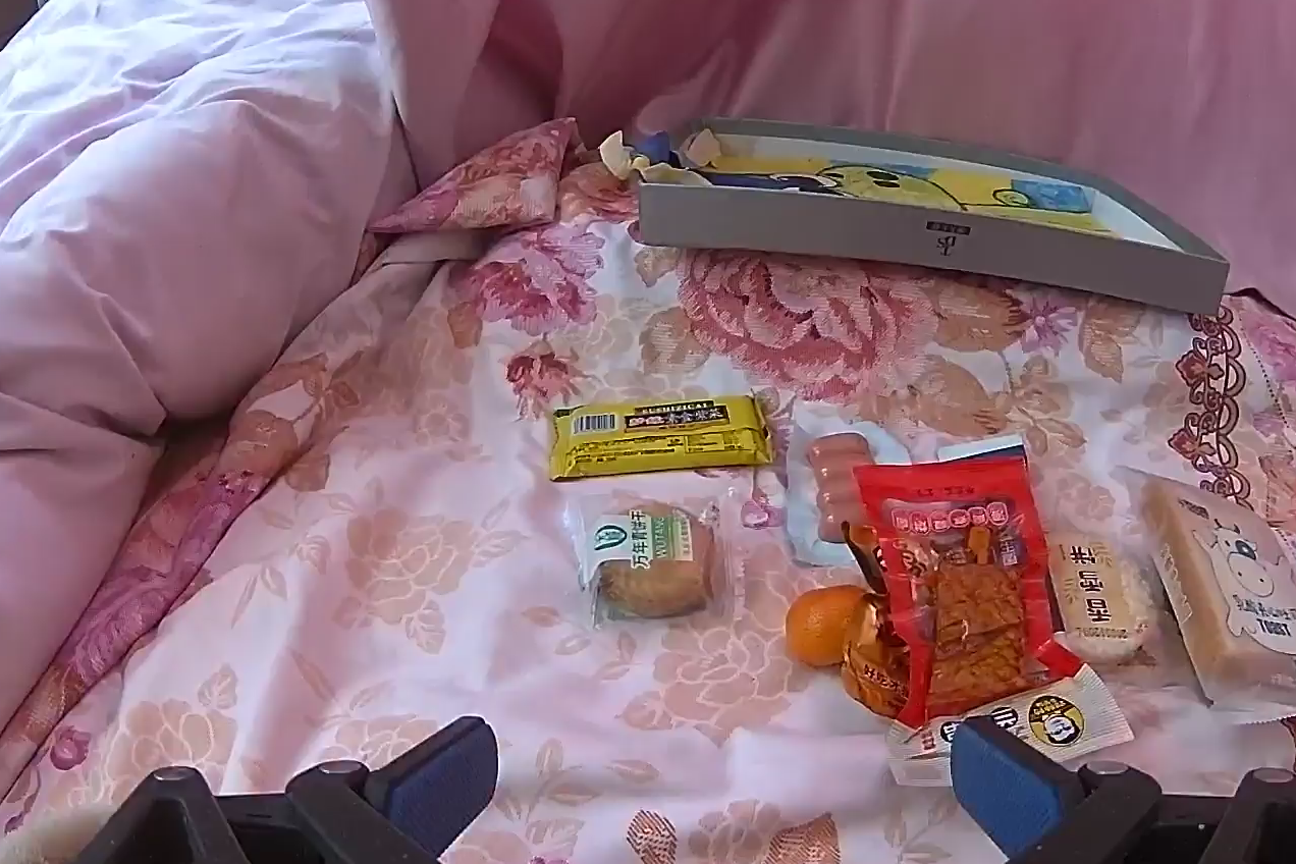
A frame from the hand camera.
**Relative to the flat grey box at (931,234), which way is the yellow bar in the photo: right or left?**
left

**In screen terms, is the red snack bag at (962,586) up or down from the yellow bar?**
down

**Is the yellow bar farther from or closer to the camera than the white sauce packet? State which.**
farther

**To reach where the white sauce packet sits, must the flat grey box at (931,234) move closer to the camera or farther from the camera?**
closer

**Assuming the red snack bag at (962,586) stays put, should the white sauce packet be carried down or up in the picture to reach it?**
up

**What is the camera-frame offset (left/right, up/down, forward/back) of the white sauce packet at (1043,723) relative to the shiny gold-wrapped sweet at (870,657)? (in cm) Positive means right and down and forward.**
[5.3, 1.8, -3.9]

